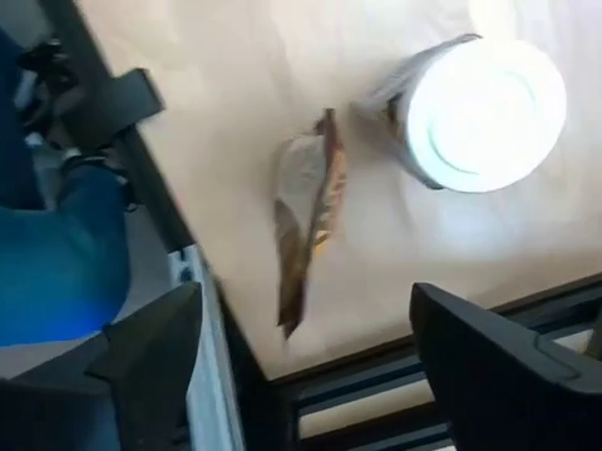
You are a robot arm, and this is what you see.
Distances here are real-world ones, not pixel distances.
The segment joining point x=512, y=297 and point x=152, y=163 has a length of 8.9 inches.
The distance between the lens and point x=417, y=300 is 4.2 inches.
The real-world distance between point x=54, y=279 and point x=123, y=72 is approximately 14.4 inches.
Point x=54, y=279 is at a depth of 18.7 inches.
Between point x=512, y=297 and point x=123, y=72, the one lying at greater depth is point x=512, y=297.
